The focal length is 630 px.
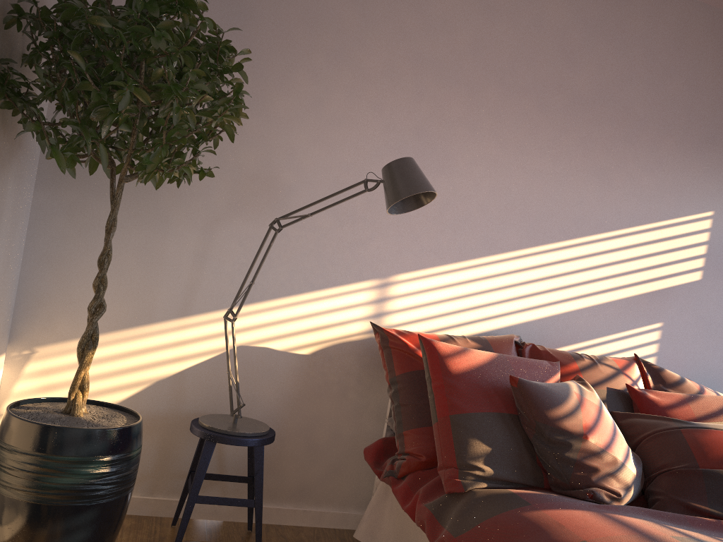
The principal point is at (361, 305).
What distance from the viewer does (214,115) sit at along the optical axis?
6.27ft

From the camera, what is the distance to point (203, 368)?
270 cm

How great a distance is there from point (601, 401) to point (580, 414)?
0.32 metres

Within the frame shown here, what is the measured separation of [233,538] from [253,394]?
60 centimetres

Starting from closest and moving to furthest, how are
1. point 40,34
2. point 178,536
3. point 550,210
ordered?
point 40,34 → point 178,536 → point 550,210

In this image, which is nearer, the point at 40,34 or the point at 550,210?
the point at 40,34

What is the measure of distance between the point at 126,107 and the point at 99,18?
23 cm

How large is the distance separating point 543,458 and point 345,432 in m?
0.97

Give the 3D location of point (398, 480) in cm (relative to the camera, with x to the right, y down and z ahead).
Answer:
(15, 68, 245)

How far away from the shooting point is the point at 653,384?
301 cm

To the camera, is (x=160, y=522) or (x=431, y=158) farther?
(x=431, y=158)

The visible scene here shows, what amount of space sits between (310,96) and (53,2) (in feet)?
3.39

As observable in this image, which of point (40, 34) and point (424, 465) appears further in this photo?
point (424, 465)

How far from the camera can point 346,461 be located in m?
2.90

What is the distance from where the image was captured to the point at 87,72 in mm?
1828

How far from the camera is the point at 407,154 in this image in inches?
114

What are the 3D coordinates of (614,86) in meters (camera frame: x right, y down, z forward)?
(1.28, -1.11, 3.17)

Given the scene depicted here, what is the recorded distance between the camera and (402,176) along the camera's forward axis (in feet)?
7.25

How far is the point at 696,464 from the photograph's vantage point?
89.9 inches

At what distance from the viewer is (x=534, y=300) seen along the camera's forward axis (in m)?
3.12

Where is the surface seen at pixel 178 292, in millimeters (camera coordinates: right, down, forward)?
(-775, -55, 2655)

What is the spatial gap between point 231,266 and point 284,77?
33.5 inches

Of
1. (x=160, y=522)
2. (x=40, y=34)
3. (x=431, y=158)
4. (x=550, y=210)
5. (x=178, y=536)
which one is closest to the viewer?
(x=40, y=34)
